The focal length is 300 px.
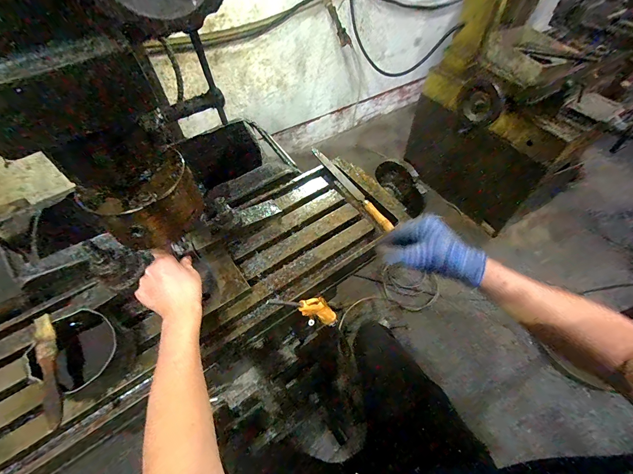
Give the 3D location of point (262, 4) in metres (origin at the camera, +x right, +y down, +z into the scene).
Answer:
(-0.247, -1.073, 1.392)

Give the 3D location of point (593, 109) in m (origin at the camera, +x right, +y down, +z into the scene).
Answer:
(1.123, -0.515, 1.180)

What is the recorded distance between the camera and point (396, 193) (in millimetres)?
698

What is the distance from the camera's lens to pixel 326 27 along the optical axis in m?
1.598

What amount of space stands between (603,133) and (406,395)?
51.69 inches

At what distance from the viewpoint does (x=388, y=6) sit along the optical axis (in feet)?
5.877

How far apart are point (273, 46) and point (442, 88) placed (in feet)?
2.808

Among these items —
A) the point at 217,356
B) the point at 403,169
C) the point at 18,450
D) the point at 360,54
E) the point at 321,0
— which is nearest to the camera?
the point at 18,450

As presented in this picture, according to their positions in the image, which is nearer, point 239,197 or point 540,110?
point 239,197

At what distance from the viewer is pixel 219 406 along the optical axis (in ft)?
1.795

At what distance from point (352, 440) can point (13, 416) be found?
52.9 centimetres

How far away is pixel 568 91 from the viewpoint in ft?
3.372

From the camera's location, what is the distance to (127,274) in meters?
0.445

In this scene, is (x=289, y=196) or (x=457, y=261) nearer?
(x=457, y=261)

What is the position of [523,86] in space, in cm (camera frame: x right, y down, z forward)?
(69.9, -51.0, 99.3)

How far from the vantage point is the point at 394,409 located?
59.4cm

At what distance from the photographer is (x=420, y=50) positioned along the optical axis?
6.838ft

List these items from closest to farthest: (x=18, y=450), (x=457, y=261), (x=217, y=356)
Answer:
(x=457, y=261), (x=18, y=450), (x=217, y=356)

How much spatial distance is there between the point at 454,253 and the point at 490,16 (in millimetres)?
1414

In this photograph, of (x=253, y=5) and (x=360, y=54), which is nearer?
(x=253, y=5)

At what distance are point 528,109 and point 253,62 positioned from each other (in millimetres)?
1253

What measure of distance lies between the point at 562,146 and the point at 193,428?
143.9 cm

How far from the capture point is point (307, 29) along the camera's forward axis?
5.182ft
